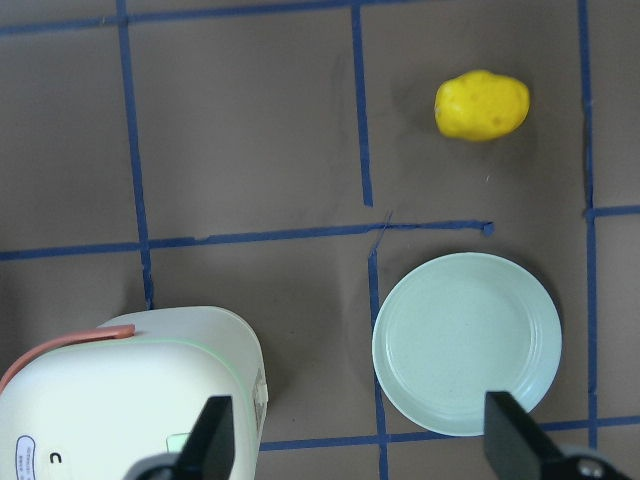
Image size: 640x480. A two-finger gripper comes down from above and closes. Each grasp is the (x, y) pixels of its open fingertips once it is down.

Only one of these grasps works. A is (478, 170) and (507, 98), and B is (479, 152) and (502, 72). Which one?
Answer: B

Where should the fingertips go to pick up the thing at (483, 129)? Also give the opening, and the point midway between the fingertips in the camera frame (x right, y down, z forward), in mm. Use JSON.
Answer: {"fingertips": [[466, 150], [489, 66]], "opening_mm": 87, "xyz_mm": [154, -130, 470]}

